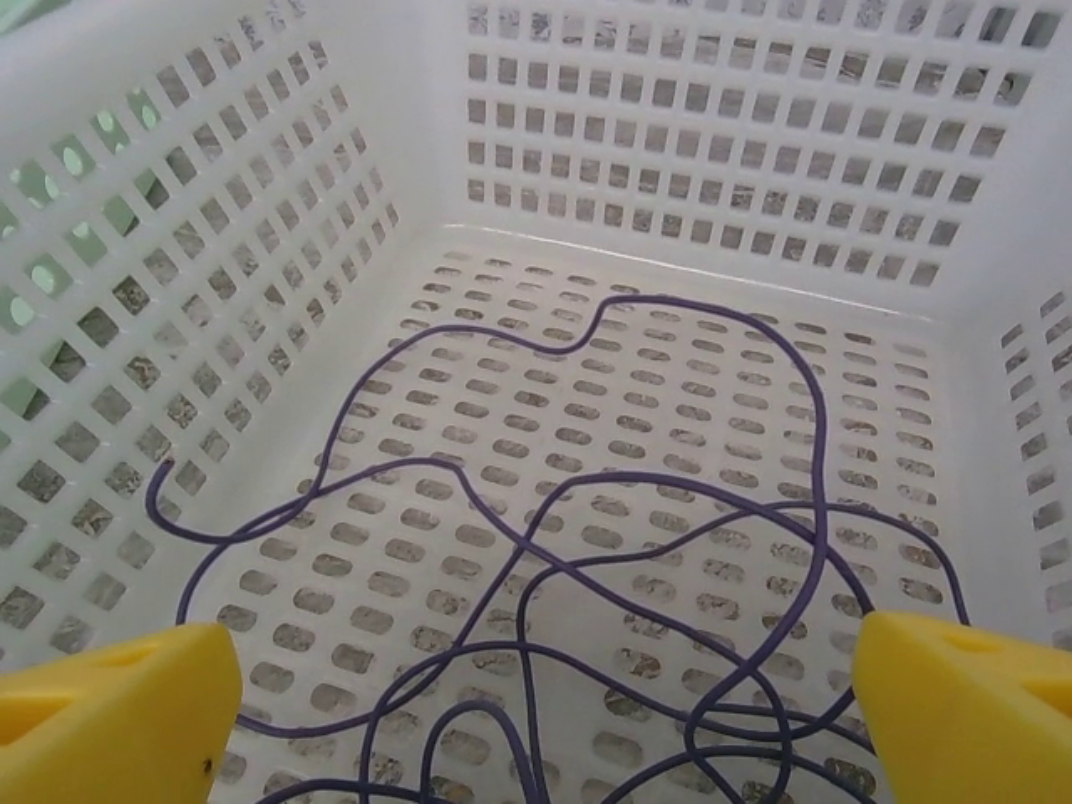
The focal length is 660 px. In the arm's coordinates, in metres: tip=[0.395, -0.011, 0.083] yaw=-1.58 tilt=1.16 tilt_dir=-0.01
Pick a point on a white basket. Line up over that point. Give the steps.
White basket: at (374, 171)
Spot straight below the gripper: (546, 753)
Gap right in the image ≈ -0.054 m
Gap up in the image ≈ 0.164 m
Image right, in the arm's axes = (cos(yaw), sin(yaw)) = (cos(-1.58), sin(-1.58)) = (-0.009, -1.000)
Image up, in the arm's axes = (-sin(yaw), cos(yaw)) = (1.000, -0.009)
Move = gap right × image right + gap up × image up = -0.054 × (-0.009, -1.000) + 0.164 × (1.000, -0.009) = (0.164, 0.053) m
New position = tip + move = (0.395, -0.011) + (0.164, 0.053) = (0.559, 0.042) m
Length of the move = √(0.164² + 0.053²) = 0.172 m
Lined up before moving (within 0.02 m)? 0.172 ≥ 0.02, so no
